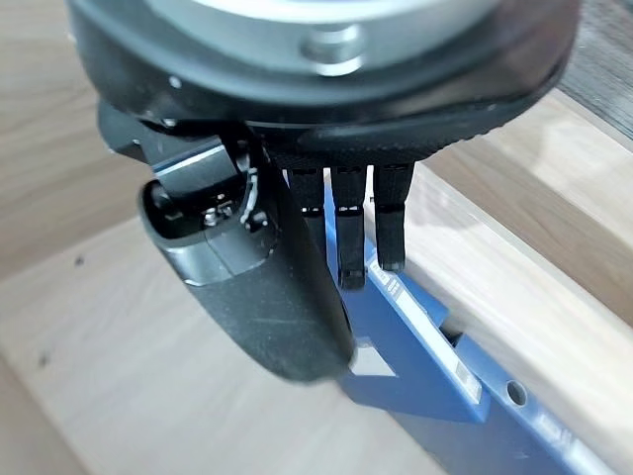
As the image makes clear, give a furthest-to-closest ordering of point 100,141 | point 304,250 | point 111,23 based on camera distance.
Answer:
point 100,141
point 304,250
point 111,23

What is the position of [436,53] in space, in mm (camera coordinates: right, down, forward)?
(19, -30, 47)

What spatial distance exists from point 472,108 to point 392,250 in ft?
0.327

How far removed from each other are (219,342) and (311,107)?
41.3 cm

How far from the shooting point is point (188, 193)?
2.48 inches

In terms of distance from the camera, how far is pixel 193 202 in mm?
65

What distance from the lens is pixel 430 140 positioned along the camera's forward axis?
0.064 m

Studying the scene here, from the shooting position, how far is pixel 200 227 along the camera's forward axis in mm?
64

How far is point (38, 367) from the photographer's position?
0.345 metres

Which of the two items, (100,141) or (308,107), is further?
(100,141)

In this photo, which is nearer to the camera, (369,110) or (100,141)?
(369,110)

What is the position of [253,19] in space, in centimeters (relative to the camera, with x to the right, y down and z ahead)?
(-0.9, -3.3, 4.5)

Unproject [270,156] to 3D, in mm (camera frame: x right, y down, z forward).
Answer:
(-10, -20, 69)

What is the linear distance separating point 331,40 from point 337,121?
1.4 centimetres

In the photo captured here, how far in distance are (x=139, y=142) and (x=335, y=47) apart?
0.043 meters

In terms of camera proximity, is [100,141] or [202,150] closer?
[202,150]

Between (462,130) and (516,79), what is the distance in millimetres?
12

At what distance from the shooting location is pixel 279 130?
6.0 centimetres

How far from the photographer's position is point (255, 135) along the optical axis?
63mm

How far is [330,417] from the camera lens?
415 mm

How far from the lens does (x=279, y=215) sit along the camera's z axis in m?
0.064

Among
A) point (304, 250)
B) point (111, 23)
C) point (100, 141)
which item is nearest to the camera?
point (111, 23)
